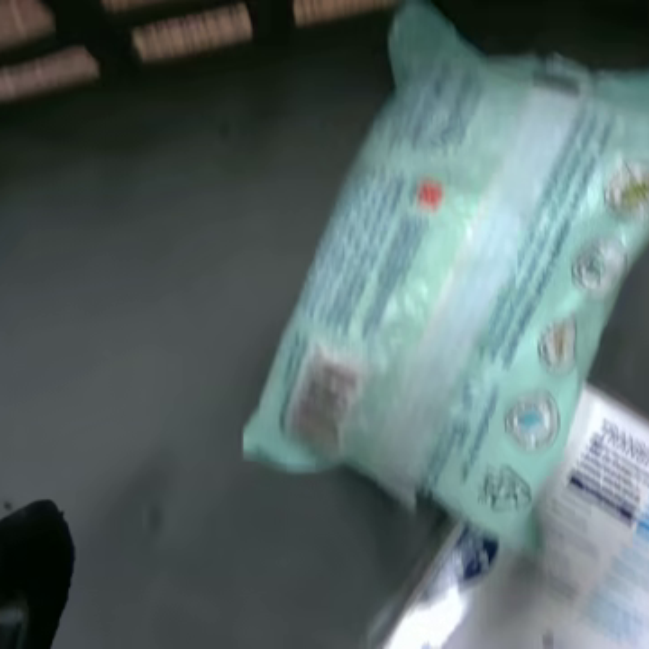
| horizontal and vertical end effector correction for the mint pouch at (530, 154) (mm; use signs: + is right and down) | [36, -49] |
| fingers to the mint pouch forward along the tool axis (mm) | 64 |
